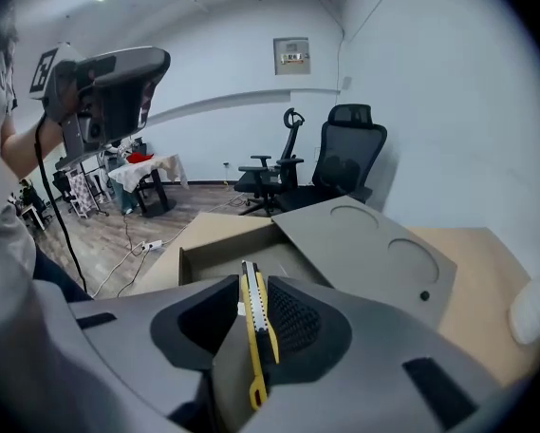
farthest of the spot at pixel (165, 92) and the spot at pixel (176, 179) ... The spot at pixel (176, 179)
greater camera distance (the spot at pixel (329, 146), the spot at pixel (302, 126)) ... The spot at pixel (302, 126)
nearest to cam (the spot at pixel (152, 121)|the spot at pixel (343, 221)) ... The spot at pixel (343, 221)
